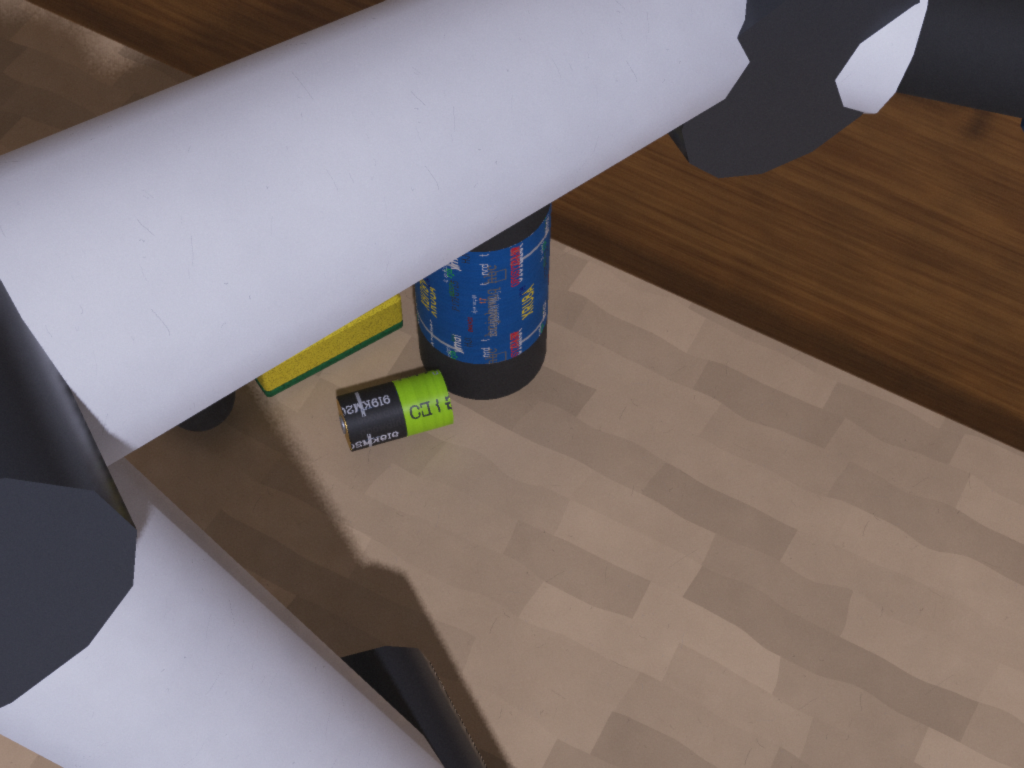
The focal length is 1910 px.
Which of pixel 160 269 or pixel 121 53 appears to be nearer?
pixel 160 269

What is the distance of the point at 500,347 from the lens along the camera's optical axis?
107.6 centimetres

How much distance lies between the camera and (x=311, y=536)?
1076 millimetres

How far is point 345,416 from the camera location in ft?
3.539

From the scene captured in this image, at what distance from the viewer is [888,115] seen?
1.388 metres

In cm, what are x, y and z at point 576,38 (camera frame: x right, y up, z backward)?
(2.1, 11.1, -61.3)

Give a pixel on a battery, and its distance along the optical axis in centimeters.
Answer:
[395, 410], 108.3 centimeters

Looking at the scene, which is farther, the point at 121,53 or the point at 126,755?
the point at 121,53

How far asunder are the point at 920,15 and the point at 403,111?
27.4 cm

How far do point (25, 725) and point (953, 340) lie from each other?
3.782 ft

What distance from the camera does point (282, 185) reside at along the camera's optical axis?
503 millimetres

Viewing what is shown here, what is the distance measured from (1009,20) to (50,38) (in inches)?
28.42

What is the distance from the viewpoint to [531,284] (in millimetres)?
1041

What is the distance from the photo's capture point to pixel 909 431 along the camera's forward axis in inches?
43.78

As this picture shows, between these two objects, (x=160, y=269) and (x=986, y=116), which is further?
(x=986, y=116)

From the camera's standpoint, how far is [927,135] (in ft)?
4.538

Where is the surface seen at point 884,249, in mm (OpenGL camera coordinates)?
(294, 106, -1510)

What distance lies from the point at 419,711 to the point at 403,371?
1.119 feet
